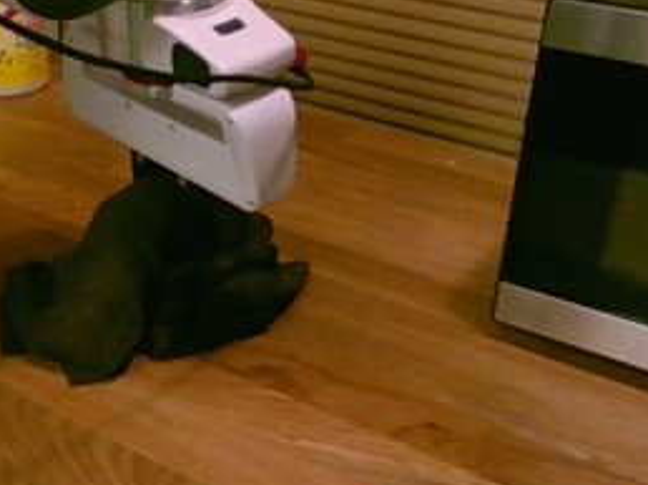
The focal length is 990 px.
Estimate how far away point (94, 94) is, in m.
0.697
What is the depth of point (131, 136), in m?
0.684
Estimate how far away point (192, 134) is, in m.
0.632
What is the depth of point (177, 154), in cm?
65.3
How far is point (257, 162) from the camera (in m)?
0.596
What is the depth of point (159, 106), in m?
0.650
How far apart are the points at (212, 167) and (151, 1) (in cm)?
11.0
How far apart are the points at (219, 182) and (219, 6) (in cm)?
10.8
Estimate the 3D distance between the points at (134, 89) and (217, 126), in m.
0.080
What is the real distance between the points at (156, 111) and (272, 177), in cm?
9.5
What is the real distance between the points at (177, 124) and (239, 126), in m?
0.068
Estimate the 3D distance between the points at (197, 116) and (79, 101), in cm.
12.7
